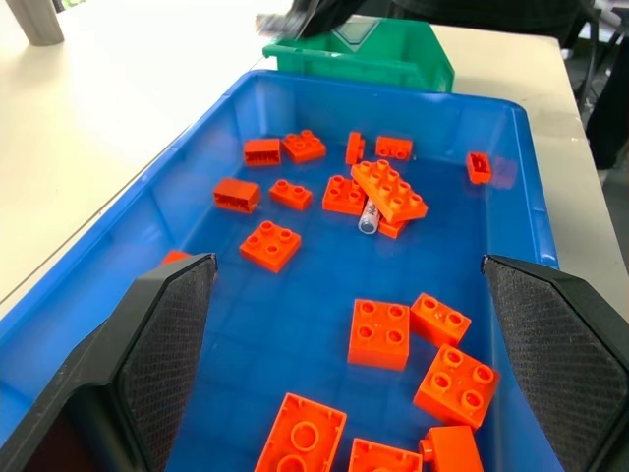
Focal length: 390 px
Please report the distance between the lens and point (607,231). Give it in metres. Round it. Around 0.28 m.
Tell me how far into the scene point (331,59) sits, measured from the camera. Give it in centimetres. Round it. Around 32 cm.
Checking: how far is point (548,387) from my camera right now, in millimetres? Around 73 mm.
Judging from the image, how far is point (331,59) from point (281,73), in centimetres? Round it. Around 4 cm.
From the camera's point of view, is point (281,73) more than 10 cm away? Yep.
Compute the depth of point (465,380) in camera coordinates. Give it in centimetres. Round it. Around 18 cm.
